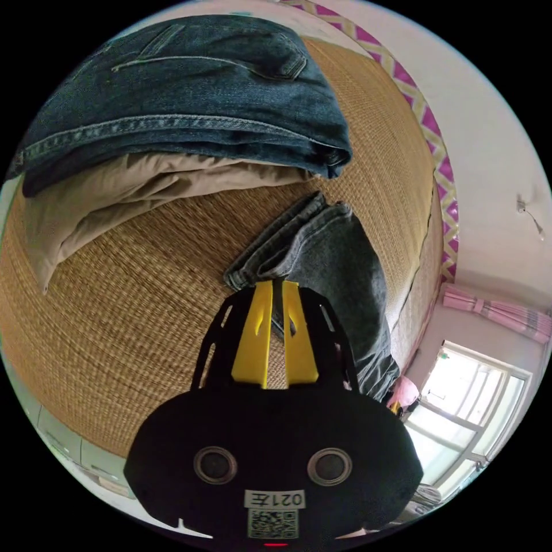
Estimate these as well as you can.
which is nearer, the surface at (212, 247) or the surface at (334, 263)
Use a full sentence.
Between the surface at (212, 247) and the surface at (334, 263), the lens is nearest to the surface at (212, 247).
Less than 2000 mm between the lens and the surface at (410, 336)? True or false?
true
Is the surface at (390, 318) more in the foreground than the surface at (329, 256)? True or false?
false
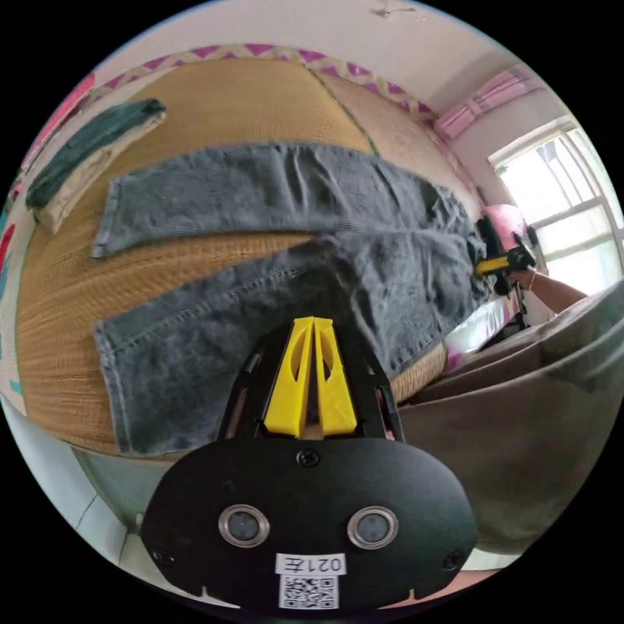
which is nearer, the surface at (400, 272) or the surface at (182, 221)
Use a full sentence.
Between the surface at (400, 272) and the surface at (182, 221), the lens is nearest to the surface at (182, 221).
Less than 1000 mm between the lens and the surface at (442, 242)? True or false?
true
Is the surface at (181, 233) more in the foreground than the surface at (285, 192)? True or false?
true
